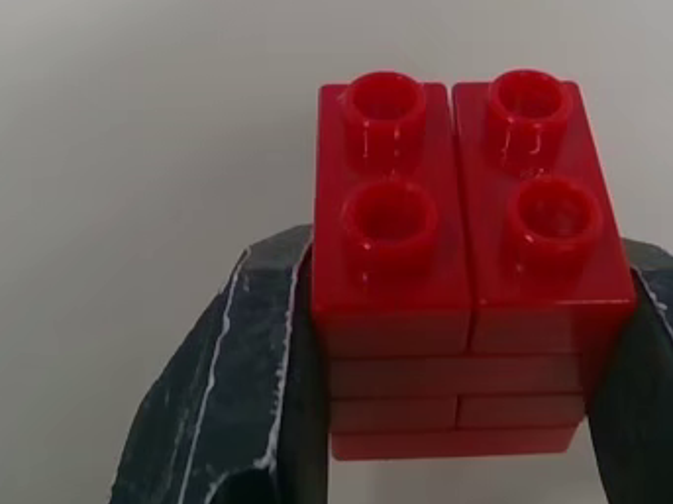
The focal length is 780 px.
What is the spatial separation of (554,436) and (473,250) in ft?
0.100

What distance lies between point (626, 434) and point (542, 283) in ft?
0.056

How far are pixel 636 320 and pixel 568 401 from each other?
17 millimetres

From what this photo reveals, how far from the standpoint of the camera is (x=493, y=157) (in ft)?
0.268

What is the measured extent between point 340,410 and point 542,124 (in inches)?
1.50

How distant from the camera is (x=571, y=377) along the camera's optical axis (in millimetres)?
83

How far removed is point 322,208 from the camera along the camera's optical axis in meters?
0.080

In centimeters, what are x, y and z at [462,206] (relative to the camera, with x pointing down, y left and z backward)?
(-0.5, -1.3, -8.0)

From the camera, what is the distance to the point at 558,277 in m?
0.073

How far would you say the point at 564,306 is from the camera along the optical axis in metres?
0.072

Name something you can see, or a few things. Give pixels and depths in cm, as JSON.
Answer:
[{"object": "red cube", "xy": [456, 248], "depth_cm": 7.6}]

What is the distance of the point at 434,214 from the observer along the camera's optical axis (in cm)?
7.2

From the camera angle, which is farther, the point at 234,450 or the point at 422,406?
the point at 422,406

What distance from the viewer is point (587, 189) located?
74 millimetres

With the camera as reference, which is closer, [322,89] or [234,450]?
[234,450]

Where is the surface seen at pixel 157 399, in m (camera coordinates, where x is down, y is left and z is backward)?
(0.012, 0.014, -0.066)

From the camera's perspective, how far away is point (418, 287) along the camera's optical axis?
0.074 m
